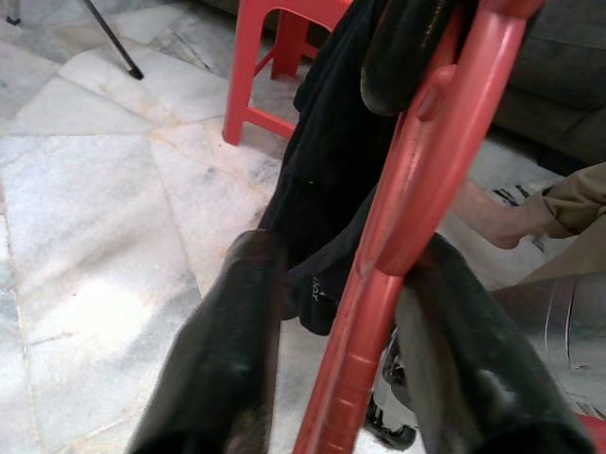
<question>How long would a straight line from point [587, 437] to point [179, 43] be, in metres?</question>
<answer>1.292</answer>
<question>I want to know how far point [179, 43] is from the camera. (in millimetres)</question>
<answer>1130</answer>
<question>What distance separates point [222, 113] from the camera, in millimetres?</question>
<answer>1017</answer>
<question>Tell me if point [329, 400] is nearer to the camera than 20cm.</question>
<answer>Yes</answer>
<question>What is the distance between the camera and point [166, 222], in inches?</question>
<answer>32.6</answer>
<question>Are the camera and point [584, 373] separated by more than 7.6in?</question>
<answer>Yes</answer>
